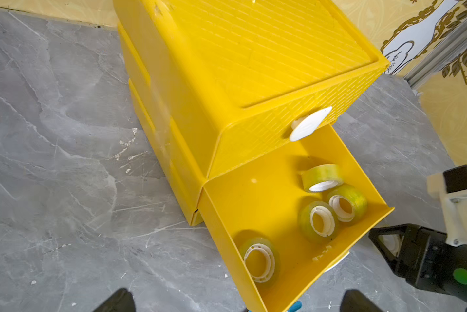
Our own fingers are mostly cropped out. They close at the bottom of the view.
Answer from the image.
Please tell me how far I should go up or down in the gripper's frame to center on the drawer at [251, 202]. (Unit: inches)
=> Go 2.4in down.
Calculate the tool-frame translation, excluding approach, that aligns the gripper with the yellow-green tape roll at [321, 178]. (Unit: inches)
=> The gripper should go 4.3in right and 1.4in down.
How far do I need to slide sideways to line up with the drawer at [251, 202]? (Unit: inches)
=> Estimate: 0.8in right.
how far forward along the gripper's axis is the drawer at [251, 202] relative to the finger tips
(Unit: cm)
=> Roughly 16.9cm.
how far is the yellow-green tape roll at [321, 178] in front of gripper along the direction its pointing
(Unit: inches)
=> Approximately 7.1in.
